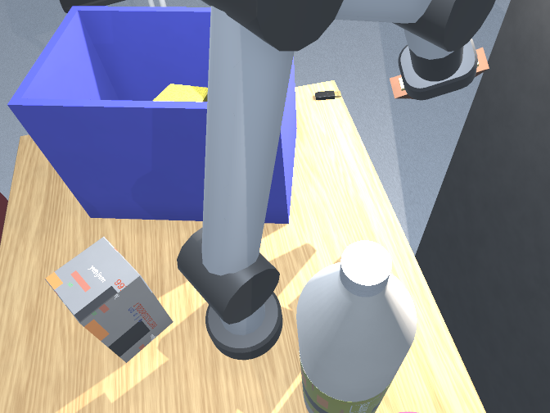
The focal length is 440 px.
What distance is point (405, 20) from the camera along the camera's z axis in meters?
0.315

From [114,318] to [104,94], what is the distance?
1.215 ft

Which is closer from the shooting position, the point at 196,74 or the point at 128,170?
the point at 128,170

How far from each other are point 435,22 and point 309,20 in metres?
0.115

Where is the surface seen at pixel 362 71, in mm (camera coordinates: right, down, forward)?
(457, -704, 2264)

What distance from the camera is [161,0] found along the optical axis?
6.710 feet

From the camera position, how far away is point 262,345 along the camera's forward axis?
51.3cm

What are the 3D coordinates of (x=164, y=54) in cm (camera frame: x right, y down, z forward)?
(-16.2, -22.3, 65.5)

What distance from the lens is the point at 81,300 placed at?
454 mm

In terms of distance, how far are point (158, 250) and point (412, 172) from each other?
1.442 meters

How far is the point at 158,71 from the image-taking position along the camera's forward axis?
68.2 cm

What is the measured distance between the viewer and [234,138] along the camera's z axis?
0.303m

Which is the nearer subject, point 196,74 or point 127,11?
point 127,11

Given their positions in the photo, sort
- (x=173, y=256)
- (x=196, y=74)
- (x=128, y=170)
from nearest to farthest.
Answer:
(x=128, y=170) → (x=173, y=256) → (x=196, y=74)

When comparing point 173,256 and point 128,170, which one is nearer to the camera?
point 128,170

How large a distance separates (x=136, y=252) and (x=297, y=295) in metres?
0.240

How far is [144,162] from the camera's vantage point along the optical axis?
563 millimetres

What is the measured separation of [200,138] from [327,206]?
0.233 metres

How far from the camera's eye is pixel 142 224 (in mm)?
667

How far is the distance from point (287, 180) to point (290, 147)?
0.215 ft

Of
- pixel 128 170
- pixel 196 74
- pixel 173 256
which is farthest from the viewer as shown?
pixel 196 74

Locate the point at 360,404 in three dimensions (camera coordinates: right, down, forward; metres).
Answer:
(0.072, 0.167, 0.365)

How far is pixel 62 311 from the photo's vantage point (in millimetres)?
594
